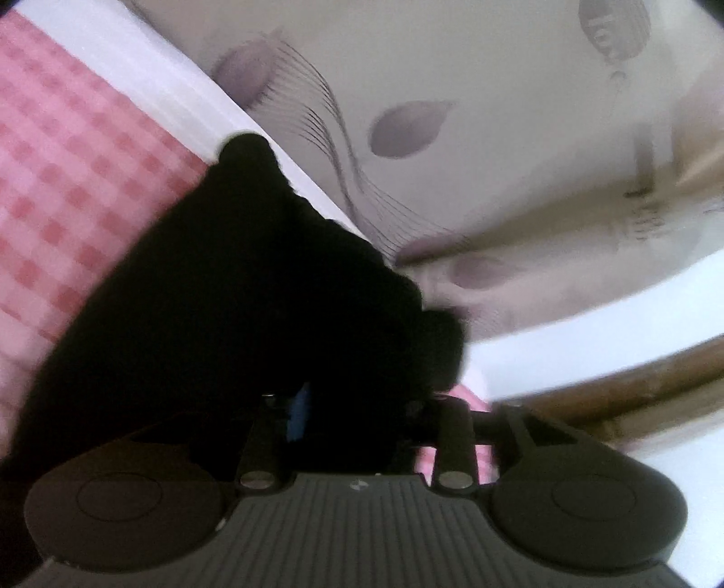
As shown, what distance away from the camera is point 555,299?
17.83 inches

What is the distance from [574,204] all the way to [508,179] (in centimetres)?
8.4

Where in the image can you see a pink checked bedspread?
(77, 181)

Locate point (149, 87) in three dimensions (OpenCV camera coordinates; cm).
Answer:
(-15.0, -15.3, 17.0)

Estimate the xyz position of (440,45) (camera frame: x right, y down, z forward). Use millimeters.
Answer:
(65, -201, 203)

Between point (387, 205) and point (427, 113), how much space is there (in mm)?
119

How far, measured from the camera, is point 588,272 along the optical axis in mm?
388

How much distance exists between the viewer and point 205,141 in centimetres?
21.0

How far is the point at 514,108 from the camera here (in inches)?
9.42

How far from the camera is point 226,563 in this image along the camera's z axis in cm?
3.9

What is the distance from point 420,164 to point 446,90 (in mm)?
85

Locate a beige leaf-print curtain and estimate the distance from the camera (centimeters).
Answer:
(475, 91), 23.3 centimeters

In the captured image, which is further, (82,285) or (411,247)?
(411,247)

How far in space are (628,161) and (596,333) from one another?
439 millimetres

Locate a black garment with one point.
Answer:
(235, 290)

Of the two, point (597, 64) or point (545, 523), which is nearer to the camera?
point (545, 523)

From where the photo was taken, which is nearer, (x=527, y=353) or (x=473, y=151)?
(x=473, y=151)

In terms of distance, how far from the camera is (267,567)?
3.9cm

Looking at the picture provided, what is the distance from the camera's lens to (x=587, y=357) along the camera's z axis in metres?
0.654

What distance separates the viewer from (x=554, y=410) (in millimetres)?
953
